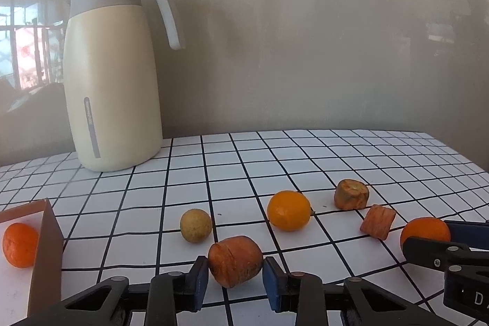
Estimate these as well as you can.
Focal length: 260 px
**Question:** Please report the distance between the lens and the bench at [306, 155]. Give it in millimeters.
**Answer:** Depth: 349 millimetres.

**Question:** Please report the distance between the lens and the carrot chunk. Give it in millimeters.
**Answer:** Depth: 141 millimetres.

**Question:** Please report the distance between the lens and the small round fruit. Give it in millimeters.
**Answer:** Depth: 194 millimetres.

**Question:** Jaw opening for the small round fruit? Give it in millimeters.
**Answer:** 25 millimetres or so.

